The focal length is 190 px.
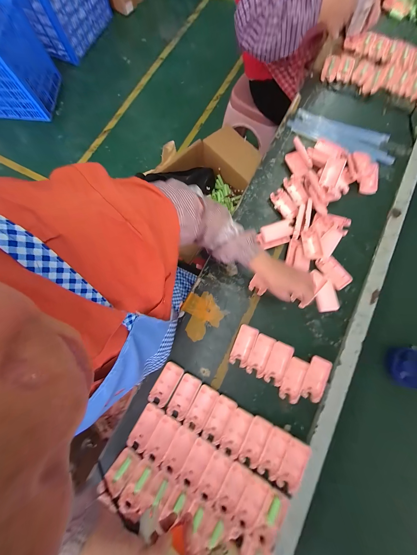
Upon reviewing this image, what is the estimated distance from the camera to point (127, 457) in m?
0.413

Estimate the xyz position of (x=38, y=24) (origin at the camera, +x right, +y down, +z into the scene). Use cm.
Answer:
(-141.5, -211.0, 154.6)

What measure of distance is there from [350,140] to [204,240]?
2.095ft

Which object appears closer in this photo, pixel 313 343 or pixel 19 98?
pixel 313 343

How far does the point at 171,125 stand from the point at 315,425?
7.820 ft

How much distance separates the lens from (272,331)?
1.509 ft

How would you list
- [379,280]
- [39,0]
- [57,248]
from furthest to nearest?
[39,0]
[379,280]
[57,248]

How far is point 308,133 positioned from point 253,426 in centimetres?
85.0

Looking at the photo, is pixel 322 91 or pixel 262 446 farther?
pixel 322 91

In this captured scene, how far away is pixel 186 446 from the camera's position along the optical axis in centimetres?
41.5

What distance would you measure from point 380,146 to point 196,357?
2.789 ft

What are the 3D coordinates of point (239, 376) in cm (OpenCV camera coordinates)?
(7.6, 24.6, 46.1)

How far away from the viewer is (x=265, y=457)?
0.410m

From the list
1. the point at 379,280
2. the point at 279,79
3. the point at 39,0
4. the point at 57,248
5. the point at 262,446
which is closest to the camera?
the point at 57,248

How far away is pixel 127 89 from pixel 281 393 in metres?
2.695

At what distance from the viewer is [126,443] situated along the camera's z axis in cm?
41.7

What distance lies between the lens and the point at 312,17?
54.8cm

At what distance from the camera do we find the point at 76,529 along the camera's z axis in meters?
0.278

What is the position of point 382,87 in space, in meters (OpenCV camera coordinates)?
(0.583, -0.637, 0.620)

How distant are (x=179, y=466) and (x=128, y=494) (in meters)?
0.125

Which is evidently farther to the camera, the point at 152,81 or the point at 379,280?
the point at 152,81

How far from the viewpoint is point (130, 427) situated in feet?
1.390

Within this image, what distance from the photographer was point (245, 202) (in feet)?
1.770
